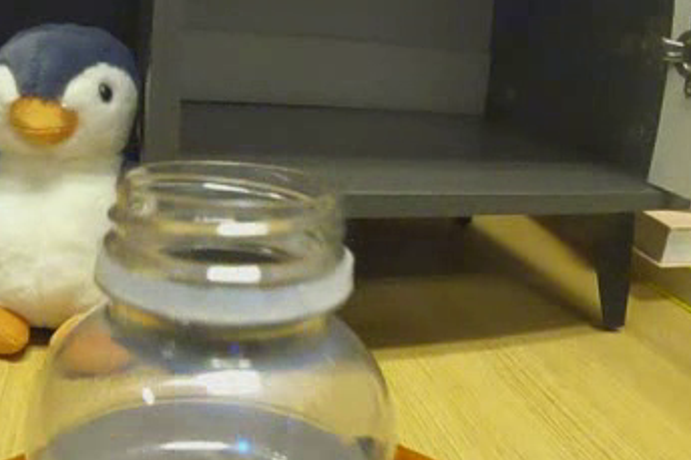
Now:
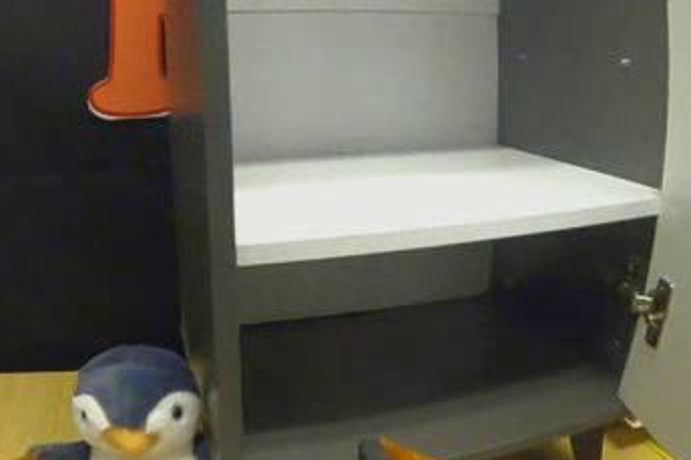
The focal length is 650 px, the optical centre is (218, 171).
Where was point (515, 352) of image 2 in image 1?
[517, 144]
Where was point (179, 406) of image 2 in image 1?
[109, 85]
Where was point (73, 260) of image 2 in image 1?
hidden
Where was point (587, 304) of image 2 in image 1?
[600, 85]
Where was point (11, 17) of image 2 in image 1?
out of view
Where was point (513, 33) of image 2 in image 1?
out of view
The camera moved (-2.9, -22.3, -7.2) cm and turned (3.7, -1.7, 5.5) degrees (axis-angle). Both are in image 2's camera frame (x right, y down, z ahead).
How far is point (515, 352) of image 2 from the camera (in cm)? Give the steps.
Match in image 1: (517, 144)
Lens distortion: too large to triangulate
Estimated depth ≈ 57.7 cm
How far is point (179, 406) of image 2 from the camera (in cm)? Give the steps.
Match in image 1: (109, 85)
Lens distortion: too large to triangulate
Estimated depth ≈ 45.1 cm
